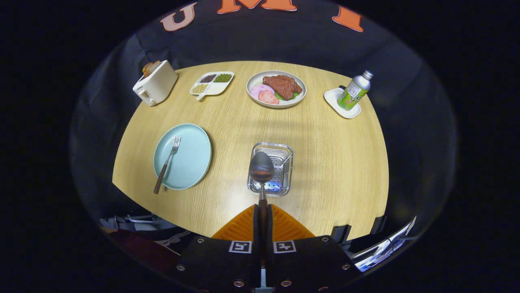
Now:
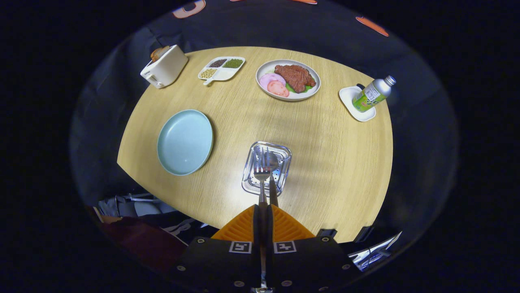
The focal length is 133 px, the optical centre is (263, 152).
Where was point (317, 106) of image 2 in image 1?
[306, 110]
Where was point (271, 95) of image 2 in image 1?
[262, 104]
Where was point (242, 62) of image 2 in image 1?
[231, 76]
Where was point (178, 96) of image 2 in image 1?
[171, 112]
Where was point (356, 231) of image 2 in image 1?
[370, 223]
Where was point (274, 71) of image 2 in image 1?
[263, 82]
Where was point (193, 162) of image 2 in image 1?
[193, 175]
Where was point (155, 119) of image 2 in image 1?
[149, 136]
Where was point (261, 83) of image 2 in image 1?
[252, 94]
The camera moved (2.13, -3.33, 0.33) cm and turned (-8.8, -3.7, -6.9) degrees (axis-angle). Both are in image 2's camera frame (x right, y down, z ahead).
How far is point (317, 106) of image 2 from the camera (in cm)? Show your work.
In image 1: (306, 110)
Lens distortion: too large to triangulate
Estimated depth ≈ 34.2 cm
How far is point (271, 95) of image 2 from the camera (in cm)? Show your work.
In image 1: (262, 104)
Lens distortion: too large to triangulate
Estimated depth ≈ 33.9 cm
